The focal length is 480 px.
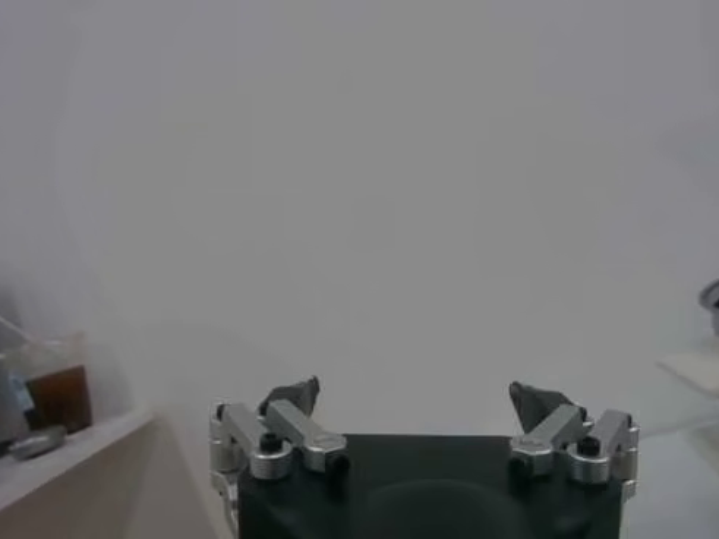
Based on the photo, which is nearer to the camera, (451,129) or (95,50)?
(451,129)

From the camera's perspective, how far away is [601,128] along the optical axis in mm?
590

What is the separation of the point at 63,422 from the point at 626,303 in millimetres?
731

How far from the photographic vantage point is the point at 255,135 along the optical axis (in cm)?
65.7

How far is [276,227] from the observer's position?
2.154ft

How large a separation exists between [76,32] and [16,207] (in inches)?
10.06

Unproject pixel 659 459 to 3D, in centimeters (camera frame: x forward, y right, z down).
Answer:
(52.8, 34.9, 22.0)

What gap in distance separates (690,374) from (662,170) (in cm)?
40.8

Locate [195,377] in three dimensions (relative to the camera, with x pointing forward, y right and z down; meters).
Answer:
(0.681, -0.224, 0.148)

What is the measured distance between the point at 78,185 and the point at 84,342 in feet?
0.714

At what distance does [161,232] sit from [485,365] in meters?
0.473

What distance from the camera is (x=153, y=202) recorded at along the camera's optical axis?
68.1 cm

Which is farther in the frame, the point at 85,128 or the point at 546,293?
the point at 85,128

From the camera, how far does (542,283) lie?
60.7 cm

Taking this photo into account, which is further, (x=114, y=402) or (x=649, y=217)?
(x=114, y=402)

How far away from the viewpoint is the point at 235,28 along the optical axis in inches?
25.91

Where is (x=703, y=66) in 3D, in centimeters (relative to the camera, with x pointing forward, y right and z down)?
(57.0, 43.4, -25.6)

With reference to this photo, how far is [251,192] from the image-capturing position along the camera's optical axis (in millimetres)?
660

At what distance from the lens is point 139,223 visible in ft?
2.247

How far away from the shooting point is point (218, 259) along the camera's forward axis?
0.670 meters

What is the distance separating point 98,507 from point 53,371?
22.2cm
